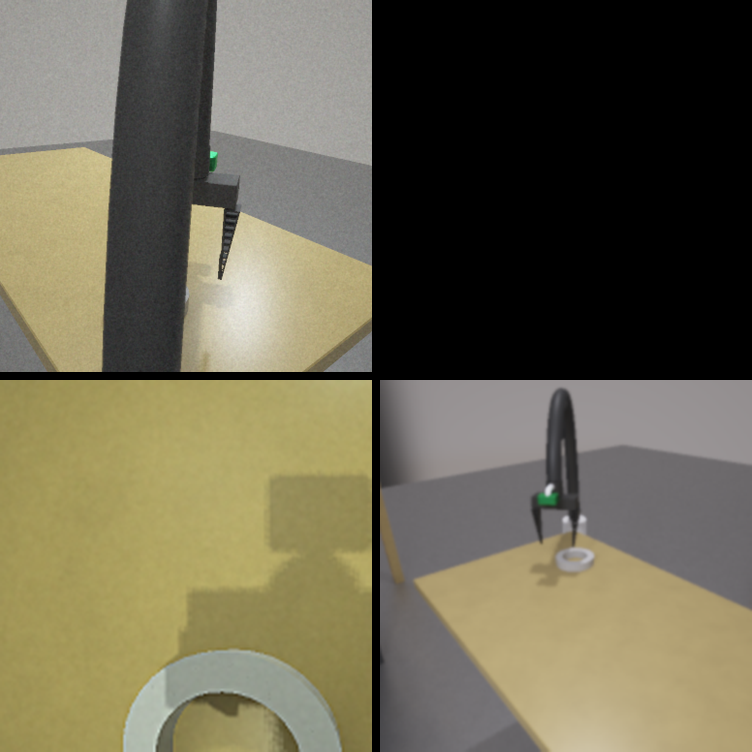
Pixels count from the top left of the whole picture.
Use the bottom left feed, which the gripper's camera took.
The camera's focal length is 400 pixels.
depth at pixel 241,698	20 centimeters
depth at pixel 174,467	24 centimeters
depth at pixel 314,424	21 centimeters
depth at pixel 347,508	20 centimeters
depth at pixel 351,489	20 centimeters
depth at pixel 130,545	24 centimeters
depth at pixel 345,539	19 centimeters
